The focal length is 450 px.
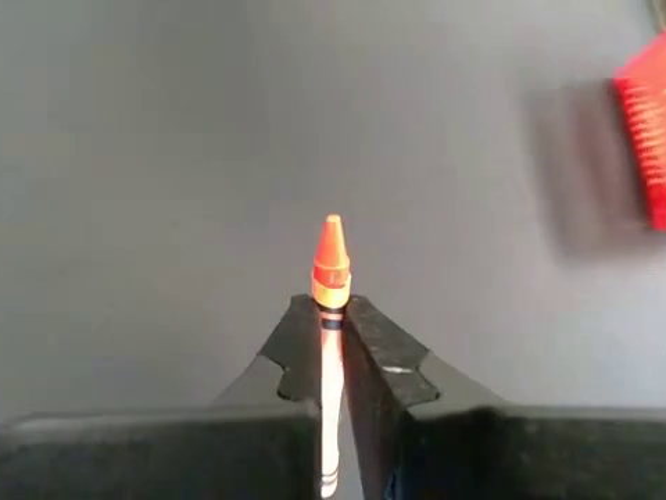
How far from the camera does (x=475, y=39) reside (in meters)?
0.309

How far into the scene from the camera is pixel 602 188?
1.092ft

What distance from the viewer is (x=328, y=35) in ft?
0.832

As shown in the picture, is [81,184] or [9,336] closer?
[9,336]

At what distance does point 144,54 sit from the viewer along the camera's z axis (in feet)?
0.663

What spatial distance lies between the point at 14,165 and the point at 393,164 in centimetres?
18.2

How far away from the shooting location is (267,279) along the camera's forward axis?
8.06 inches

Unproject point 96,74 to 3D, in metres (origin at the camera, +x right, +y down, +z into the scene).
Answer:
(-0.105, -0.078, 0.190)

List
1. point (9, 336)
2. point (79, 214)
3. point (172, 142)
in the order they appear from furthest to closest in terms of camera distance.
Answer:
point (172, 142)
point (79, 214)
point (9, 336)

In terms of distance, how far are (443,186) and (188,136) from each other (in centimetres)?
14.5

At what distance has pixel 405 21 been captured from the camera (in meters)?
0.284

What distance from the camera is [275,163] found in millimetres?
220

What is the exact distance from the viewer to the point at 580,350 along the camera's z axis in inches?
11.25

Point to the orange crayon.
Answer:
[328, 313]

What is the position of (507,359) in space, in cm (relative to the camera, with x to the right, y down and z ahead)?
(9.5, 6.0, 25.8)

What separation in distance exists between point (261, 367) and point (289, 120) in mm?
178

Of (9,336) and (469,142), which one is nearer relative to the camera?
(9,336)

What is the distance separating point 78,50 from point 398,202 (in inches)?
6.78
